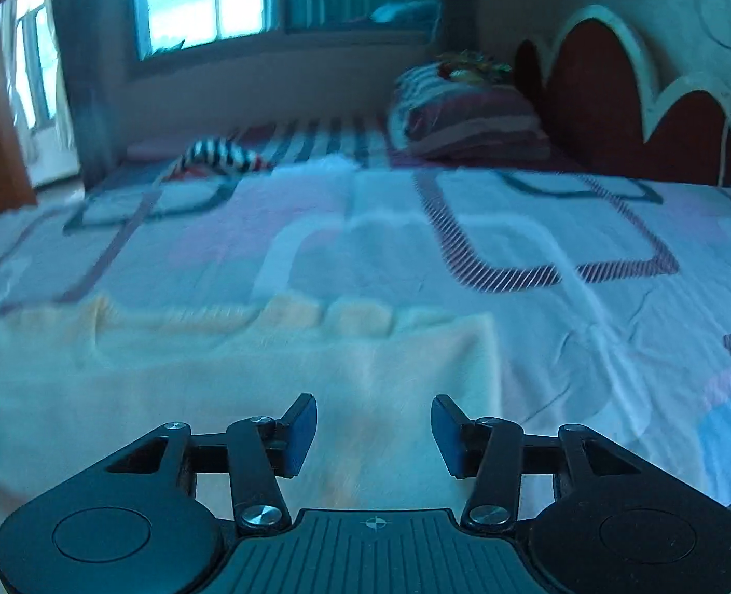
I need to know: is the spot at pixel [449, 154] over 8.5 ft from the camera? Answer yes or no.
no
What distance is the spot at pixel [136, 60] from the camera at? [feet] Leave out the unit.
5.0
Determine the distance from the spot at pixel [163, 56] to the spot at pixel [80, 145]. [feet] Leave out the unit.
2.2
Estimate, in the real 3D scene, the distance from the spot at pixel [127, 527] to the spot at pixel [136, 60]. [feet] Leave out the unit.
7.5
Which lies at the greater depth: the spot at pixel [167, 81] or the spot at pixel [127, 527]?
spot at pixel [167, 81]
Give me the depth of the spot at pixel [349, 138]. [feet] Leave out the unit.
4.8
Compute the depth of the spot at pixel [163, 56] in camera coordinates. [feet] Leave out the unit.
5.0
